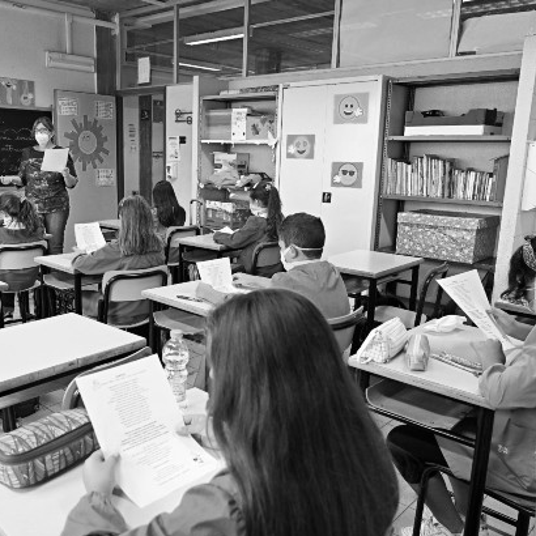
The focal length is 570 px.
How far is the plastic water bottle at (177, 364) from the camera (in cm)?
195.9
